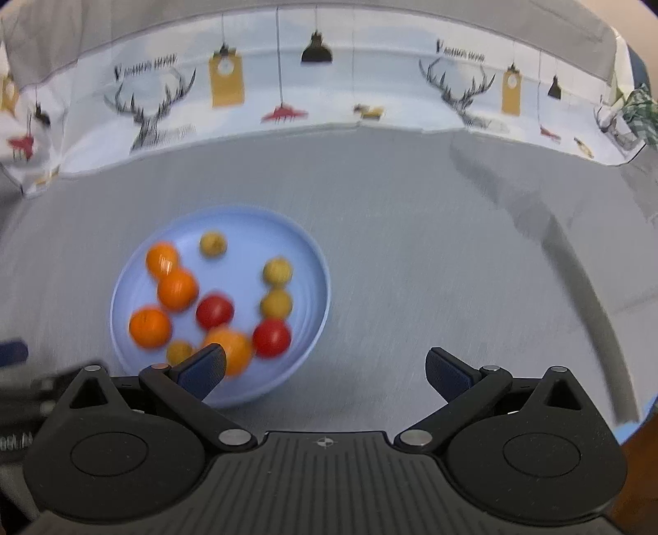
By what amount is point column 348, row 140 deeper than point column 102, row 254? A rough figure will do. Tell me briefly.
Answer: Approximately 13 centimetres.
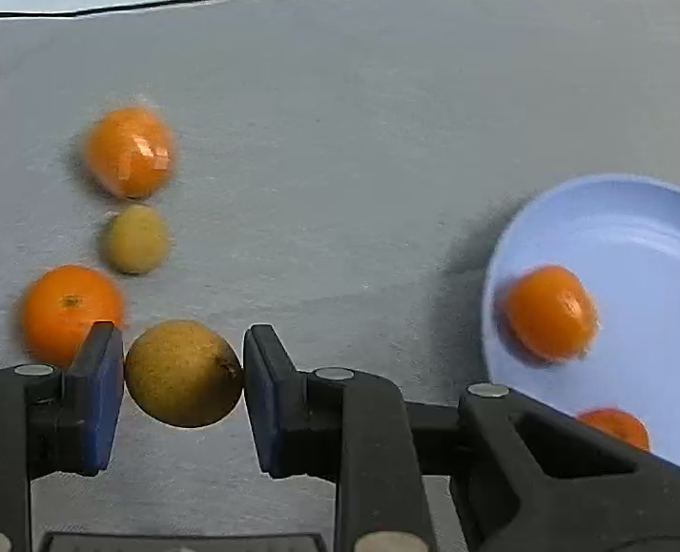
By what amount is point column 462, row 77 deeper than point column 32, row 165? A rough figure will do. Tell me briefly.
Answer: Approximately 10 centimetres.
